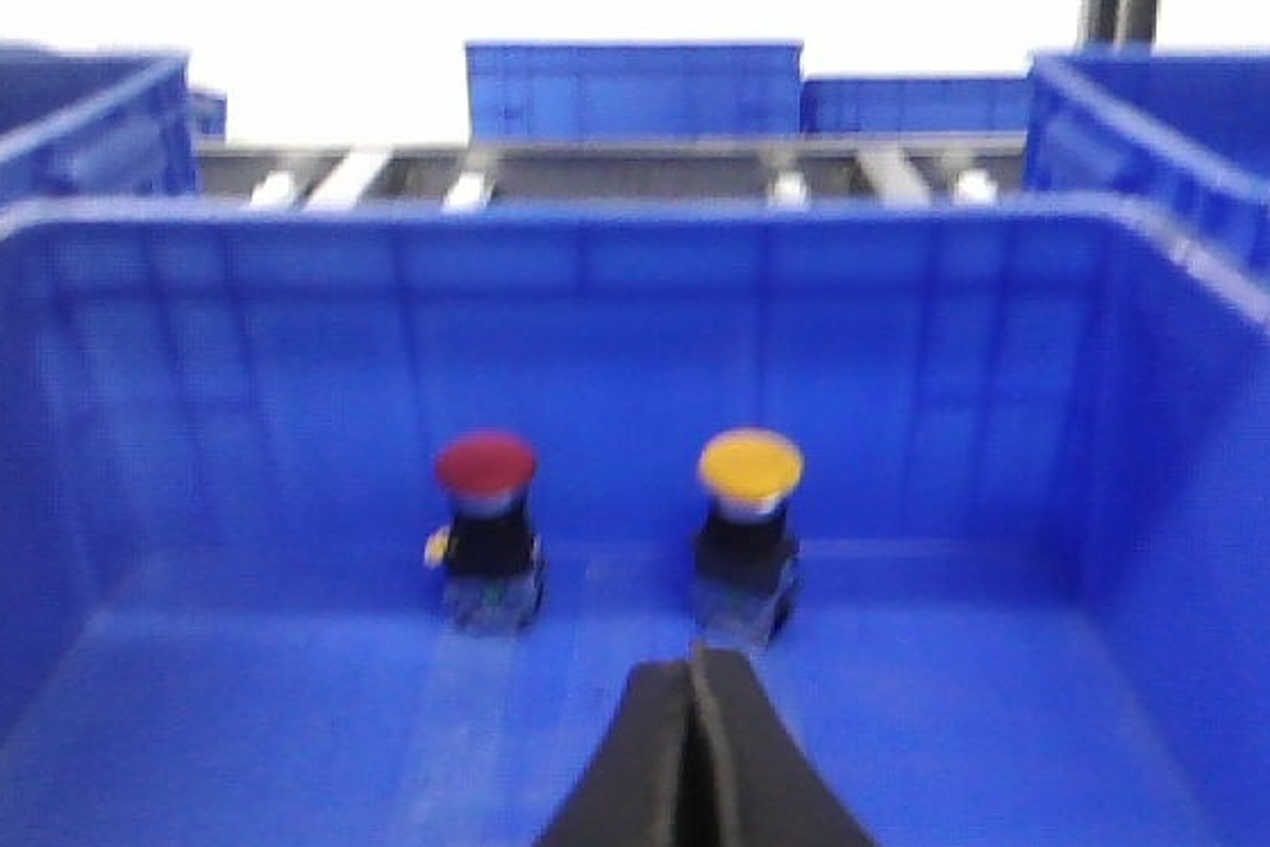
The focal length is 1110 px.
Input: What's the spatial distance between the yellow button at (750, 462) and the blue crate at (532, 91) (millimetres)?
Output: Approx. 879mm.
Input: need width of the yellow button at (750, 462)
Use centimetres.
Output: Approx. 3.6cm.
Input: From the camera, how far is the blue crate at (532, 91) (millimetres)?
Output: Approx. 1171mm.
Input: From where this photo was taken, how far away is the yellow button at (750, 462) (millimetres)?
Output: Approx. 395mm.
